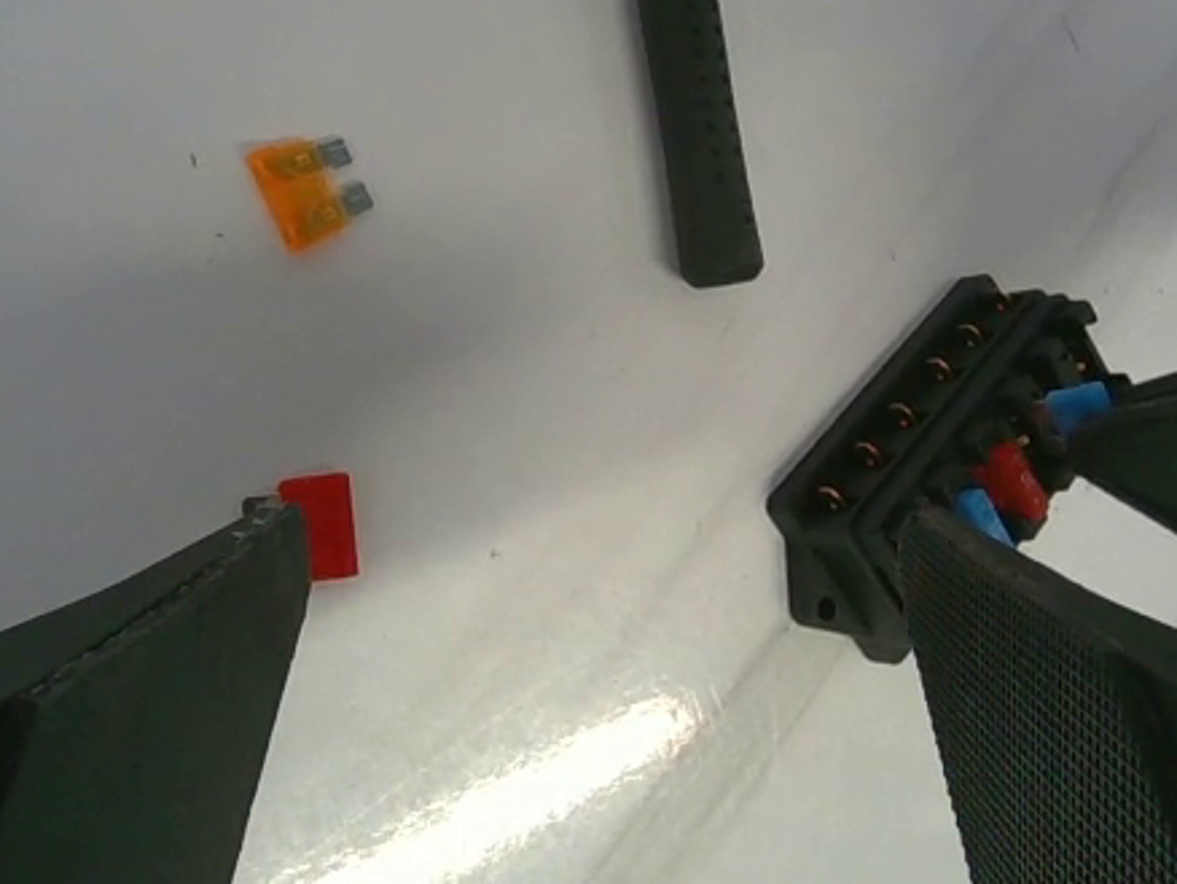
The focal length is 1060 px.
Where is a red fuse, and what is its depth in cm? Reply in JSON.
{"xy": [1006, 471], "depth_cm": 23.7}
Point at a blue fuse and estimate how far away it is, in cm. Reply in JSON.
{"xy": [1076, 404], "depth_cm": 23.2}
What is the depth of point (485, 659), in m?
0.20
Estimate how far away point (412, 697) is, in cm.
19.7
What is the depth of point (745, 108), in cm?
24.8
